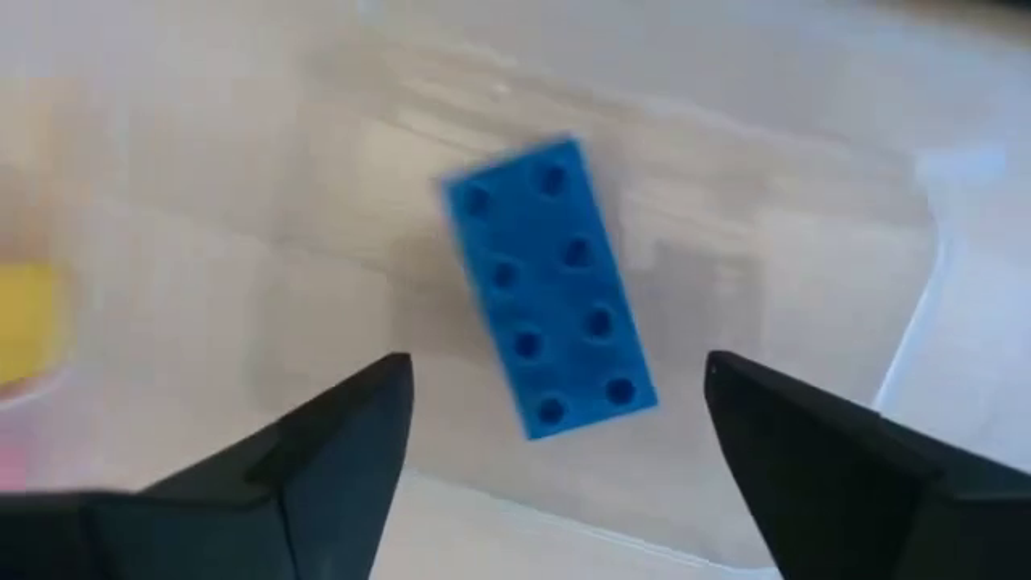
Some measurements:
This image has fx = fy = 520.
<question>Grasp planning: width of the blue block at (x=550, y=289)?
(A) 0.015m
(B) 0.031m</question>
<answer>(B) 0.031m</answer>
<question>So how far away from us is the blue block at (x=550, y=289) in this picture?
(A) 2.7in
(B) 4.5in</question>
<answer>(B) 4.5in</answer>
